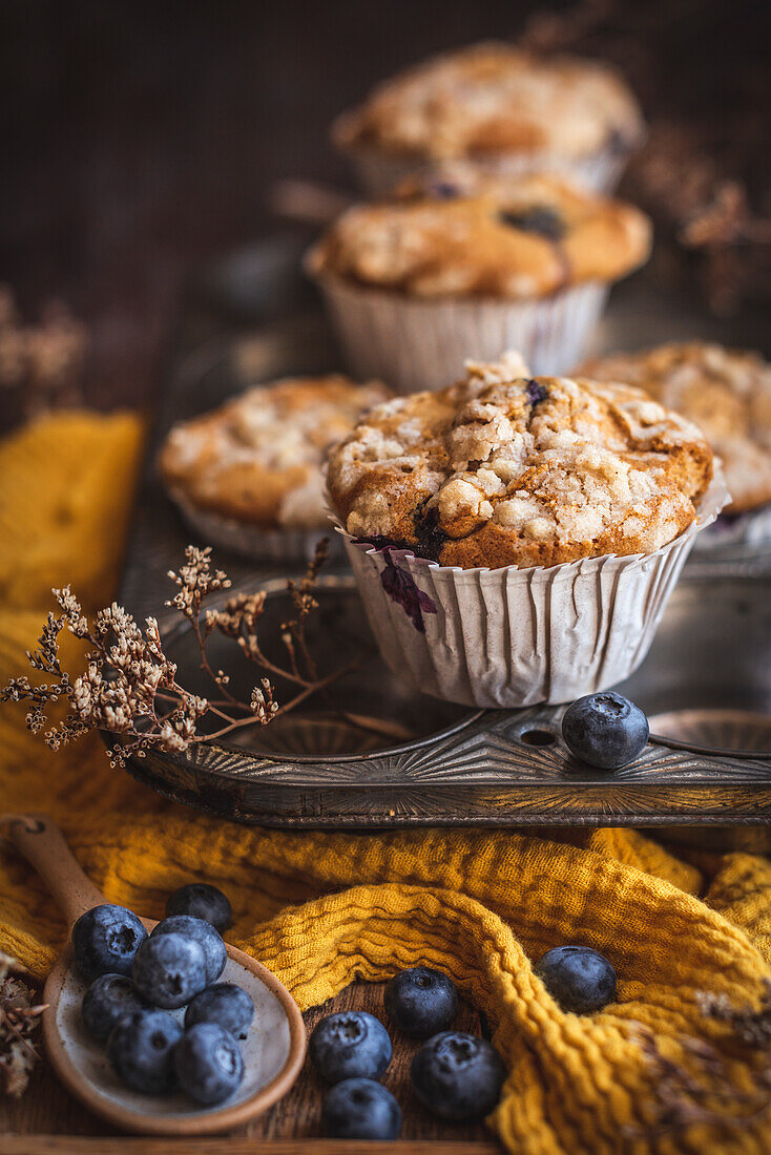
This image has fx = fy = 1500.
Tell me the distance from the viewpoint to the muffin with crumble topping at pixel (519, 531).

27.4 centimeters

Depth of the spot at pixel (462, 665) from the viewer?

29.2 centimeters

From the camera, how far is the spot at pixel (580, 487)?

27.7 centimeters

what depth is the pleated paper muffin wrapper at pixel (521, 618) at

28.2 centimeters

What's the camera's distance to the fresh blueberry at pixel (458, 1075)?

24.7 centimeters

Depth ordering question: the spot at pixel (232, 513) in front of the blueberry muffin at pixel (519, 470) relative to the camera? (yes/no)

no

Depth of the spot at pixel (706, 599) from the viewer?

32.5 centimeters

